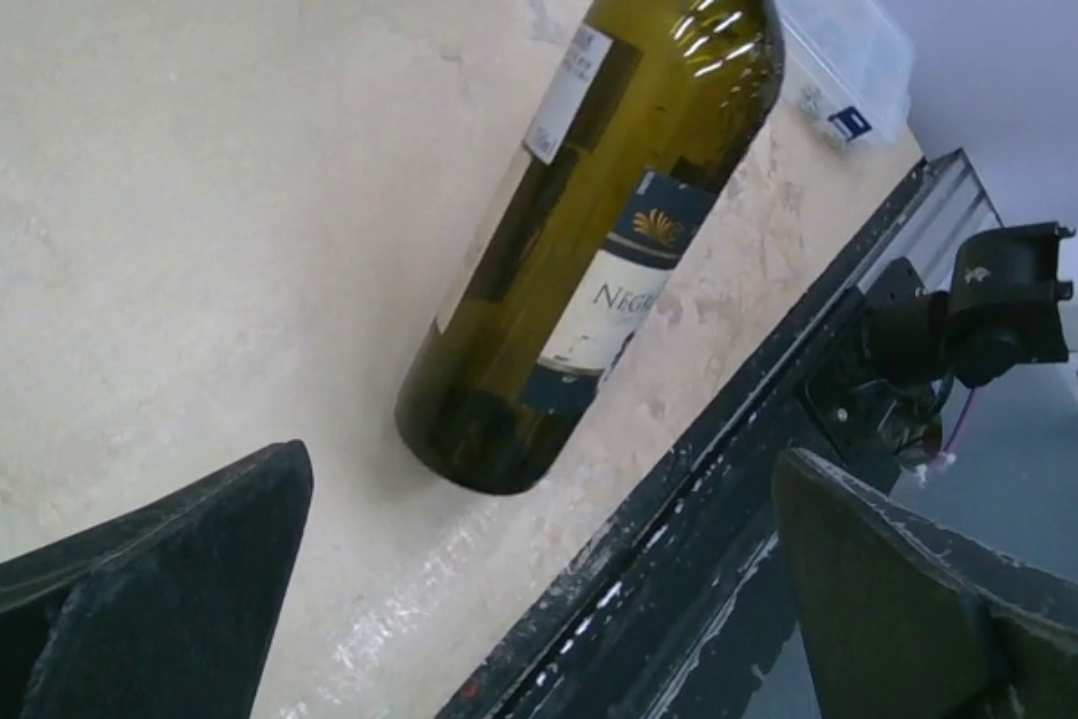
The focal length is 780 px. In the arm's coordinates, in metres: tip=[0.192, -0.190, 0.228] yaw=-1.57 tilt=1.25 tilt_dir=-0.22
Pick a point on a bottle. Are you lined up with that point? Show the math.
Bottle: pixel (667, 80)
Spot straight below the gripper: (264, 541)
Error right in the picture ≈ 0.064 m
Error up in the picture ≈ 0.135 m
Picture right, in the arm's axes = (cos(yaw), sin(yaw)) = (cos(-1.57), sin(-1.57)) = (0.001, -1.000)
Picture up, in the arm's axes = (-sin(yaw), cos(yaw)) = (1.000, 0.001)
Move = error right × picture right + error up × picture up = 0.064 × (0.001, -1.000) + 0.135 × (1.000, 0.001) = (0.135, -0.064) m
Goal = tip + move = (0.192, -0.190) + (0.135, -0.064) = (0.327, -0.254) m
Distance to move = √(0.135² + (-0.064)²) = 0.149 m
Lined up (within 0.02 m)? 0.149 ≥ 0.02, so no
